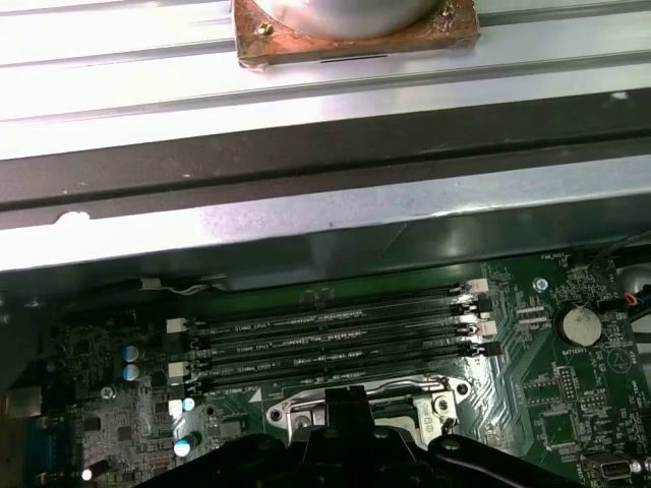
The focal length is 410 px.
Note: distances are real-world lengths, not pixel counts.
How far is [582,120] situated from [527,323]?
167mm

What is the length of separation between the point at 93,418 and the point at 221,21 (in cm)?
24.7

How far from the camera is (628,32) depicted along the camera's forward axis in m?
0.264

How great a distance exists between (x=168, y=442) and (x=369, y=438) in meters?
0.131

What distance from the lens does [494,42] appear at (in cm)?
26.3

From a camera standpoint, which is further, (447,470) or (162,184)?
(447,470)

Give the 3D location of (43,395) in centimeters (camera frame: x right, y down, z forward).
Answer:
(-12.5, 6.6, 17.8)

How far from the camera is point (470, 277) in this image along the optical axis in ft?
0.702

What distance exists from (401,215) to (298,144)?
0.81 inches

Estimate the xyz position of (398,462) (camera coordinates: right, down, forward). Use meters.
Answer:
(0.018, 0.052, 0.097)

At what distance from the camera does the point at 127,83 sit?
0.254m

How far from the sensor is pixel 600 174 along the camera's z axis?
68 millimetres

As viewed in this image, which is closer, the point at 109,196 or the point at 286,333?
the point at 109,196

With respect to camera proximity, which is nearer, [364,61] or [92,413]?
[92,413]

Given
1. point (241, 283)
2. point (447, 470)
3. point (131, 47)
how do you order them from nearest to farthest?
point (447, 470), point (241, 283), point (131, 47)

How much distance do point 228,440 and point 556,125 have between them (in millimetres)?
191

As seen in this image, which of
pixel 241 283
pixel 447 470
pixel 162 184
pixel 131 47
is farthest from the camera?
pixel 131 47

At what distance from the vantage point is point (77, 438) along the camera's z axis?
0.196m

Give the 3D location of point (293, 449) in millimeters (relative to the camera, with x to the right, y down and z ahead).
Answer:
(-8, 55, 110)

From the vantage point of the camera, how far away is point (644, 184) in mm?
68

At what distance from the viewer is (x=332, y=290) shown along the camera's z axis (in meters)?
0.211

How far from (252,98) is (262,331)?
0.147 meters

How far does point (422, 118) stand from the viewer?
0.222 feet
